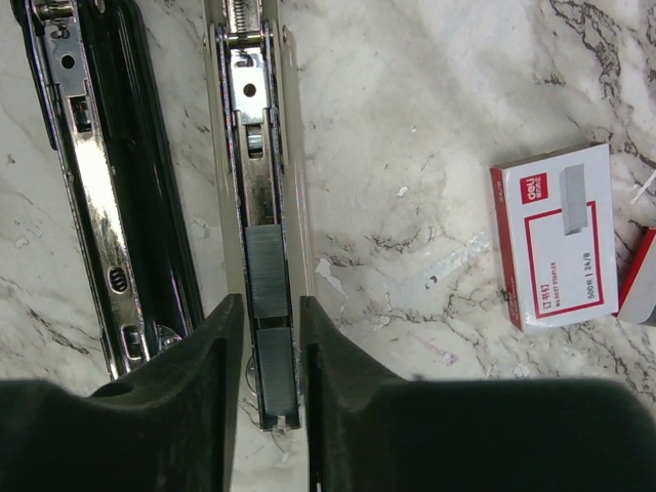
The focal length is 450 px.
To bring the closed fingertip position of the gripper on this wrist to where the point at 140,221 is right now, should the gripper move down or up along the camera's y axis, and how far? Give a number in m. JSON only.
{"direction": "up", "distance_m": 0.028}

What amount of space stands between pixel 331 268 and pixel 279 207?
0.045 m

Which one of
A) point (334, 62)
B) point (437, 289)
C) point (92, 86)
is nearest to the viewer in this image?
point (92, 86)

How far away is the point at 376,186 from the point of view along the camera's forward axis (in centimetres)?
17.6

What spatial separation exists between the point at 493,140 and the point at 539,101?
0.021m

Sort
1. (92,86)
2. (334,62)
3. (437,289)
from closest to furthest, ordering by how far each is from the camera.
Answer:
1. (92,86)
2. (334,62)
3. (437,289)

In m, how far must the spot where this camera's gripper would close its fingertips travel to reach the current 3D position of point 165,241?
0.050

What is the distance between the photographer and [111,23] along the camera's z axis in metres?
0.140

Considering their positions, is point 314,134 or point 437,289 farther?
point 437,289

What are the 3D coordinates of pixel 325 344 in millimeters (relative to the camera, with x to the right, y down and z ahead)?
(-1, 22, 99)

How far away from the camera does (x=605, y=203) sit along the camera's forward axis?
0.174 metres

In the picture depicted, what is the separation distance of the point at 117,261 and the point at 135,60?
70mm

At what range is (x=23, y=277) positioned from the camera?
0.571 ft

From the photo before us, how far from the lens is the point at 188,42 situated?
0.156 m

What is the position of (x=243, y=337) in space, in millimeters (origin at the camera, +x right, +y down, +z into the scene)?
(-28, 31, 147)

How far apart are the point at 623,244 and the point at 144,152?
0.193 meters

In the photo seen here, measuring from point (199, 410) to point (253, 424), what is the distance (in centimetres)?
13.4

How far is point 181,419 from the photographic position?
0.215 ft

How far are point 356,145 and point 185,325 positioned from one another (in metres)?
0.098

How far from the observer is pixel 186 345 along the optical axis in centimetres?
9.7

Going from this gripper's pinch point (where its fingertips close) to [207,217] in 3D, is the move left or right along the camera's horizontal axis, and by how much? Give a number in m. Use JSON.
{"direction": "left", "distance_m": 0.030}

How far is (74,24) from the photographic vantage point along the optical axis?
0.126m

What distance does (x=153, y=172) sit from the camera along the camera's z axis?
0.157 metres

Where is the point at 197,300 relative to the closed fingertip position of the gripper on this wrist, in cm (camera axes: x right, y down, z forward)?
(-3.5, 0.3, 3.1)

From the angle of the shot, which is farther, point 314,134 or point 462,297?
point 462,297

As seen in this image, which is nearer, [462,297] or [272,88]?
[272,88]

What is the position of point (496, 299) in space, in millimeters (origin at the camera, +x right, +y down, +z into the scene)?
(70, 23, 193)
